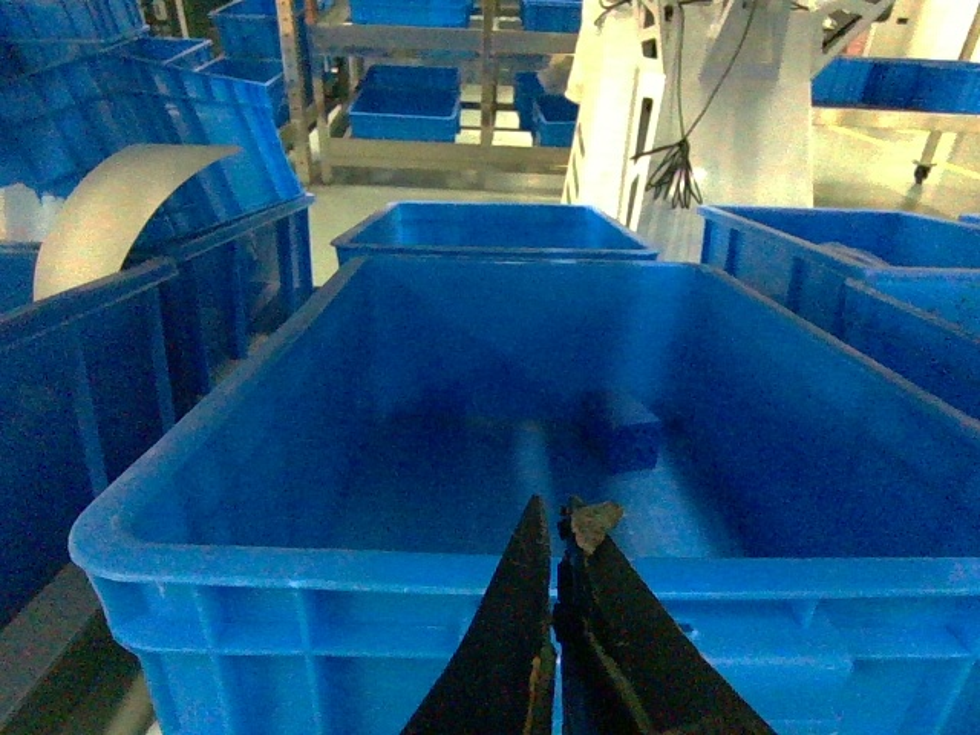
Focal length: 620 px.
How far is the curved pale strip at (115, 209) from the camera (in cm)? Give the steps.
Actual size ≈ 16.3 cm
Edge pixels: (33, 292), (180, 146)
Size in pixels = √((180 - 33)² + (292 - 146)²) = 207 px
Distance from the camera = focal length × actual size / size in pixels = 620 × 16.3 / 207 = 48.8 cm
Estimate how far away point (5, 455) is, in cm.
34.1
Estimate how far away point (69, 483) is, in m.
0.40
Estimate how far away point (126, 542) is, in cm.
16.2
